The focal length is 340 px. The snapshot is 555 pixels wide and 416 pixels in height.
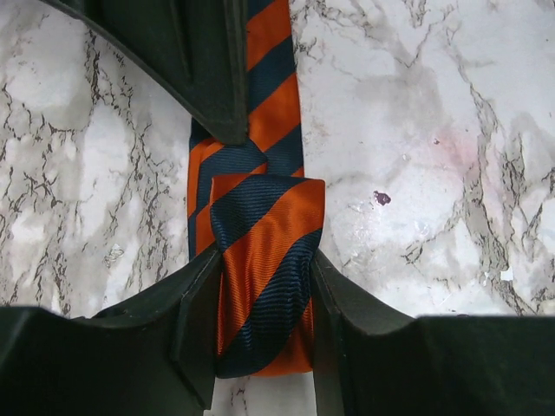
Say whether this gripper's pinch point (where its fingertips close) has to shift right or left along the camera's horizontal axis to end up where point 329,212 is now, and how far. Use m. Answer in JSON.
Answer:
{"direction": "right", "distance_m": 0.032}

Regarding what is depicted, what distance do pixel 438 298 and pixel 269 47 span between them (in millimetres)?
168

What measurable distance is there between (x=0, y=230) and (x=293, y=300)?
0.503ft

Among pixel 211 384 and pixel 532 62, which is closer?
pixel 211 384

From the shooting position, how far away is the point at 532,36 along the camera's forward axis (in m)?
0.220

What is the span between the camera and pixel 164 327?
6.7 cm

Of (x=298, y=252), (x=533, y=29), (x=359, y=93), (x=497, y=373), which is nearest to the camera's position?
(x=497, y=373)

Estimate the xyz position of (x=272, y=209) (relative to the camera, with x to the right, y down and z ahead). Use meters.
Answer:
(-0.003, -0.001, 0.136)

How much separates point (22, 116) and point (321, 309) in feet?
0.644

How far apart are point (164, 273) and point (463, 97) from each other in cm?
19.9

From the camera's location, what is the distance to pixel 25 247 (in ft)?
0.546

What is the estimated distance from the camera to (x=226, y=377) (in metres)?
0.127

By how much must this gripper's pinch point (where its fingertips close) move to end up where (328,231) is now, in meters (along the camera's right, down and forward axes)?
(0.032, -0.008, 0.028)

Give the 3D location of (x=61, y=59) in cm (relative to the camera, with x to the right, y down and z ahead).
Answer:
(-12.7, -8.9, 19.5)

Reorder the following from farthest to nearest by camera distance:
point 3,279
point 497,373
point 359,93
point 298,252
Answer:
point 359,93 → point 3,279 → point 298,252 → point 497,373

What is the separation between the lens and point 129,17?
0.457ft

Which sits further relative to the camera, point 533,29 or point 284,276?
point 533,29

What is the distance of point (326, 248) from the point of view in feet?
0.575

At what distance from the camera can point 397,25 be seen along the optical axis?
0.216m

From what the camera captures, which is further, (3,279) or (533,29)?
(533,29)

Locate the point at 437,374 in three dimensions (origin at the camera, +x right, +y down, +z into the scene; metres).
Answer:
(0.015, 0.015, 0.031)

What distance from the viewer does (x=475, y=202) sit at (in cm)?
18.7

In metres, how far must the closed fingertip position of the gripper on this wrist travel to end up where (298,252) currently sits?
0.026

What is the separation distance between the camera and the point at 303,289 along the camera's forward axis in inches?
4.89

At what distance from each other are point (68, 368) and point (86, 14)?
14.2 centimetres

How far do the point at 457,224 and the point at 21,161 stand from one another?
23.6 cm

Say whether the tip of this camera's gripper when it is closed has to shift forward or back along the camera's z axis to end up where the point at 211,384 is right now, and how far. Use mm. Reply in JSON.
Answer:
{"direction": "back", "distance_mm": 42}
